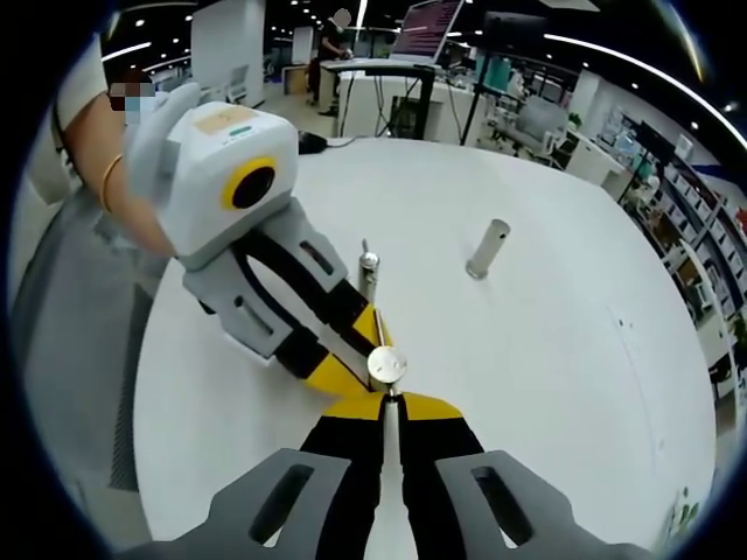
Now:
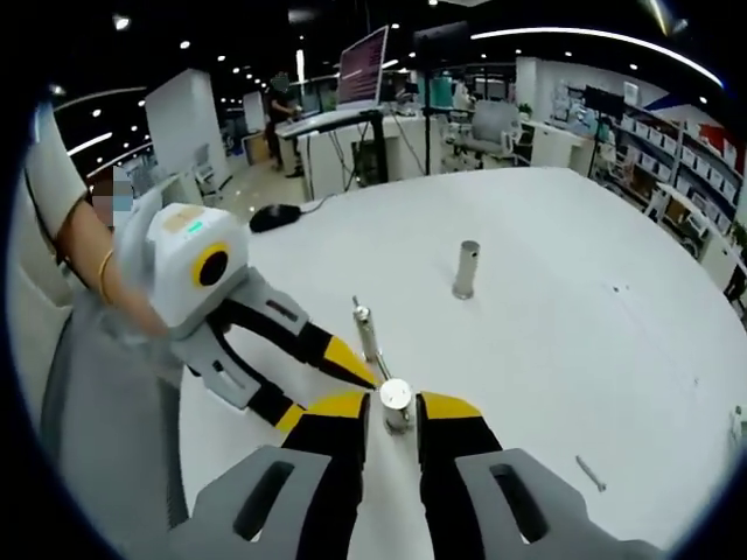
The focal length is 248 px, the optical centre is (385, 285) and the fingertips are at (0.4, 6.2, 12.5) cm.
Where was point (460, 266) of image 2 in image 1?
[482, 243]
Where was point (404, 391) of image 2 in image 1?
[395, 364]
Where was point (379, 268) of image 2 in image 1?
[398, 220]
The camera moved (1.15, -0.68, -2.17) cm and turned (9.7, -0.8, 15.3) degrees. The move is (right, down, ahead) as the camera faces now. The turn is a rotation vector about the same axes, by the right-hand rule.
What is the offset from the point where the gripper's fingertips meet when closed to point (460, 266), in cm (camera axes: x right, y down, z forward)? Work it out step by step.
Match in image 1: (482, 243)
Lens distortion: too large to triangulate
Depth ≈ 24.7 cm
Right of the camera ≈ 7.7 cm
Down from the camera ≈ -2.0 cm
From the fingertips = (right, down, depth) - fingertips = (7.7, -2.0, 24.7) - (0.4, 6.2, 12.5) = (7.3, -8.2, 12.2) cm
If I closed now, would that point be between the fingertips? no
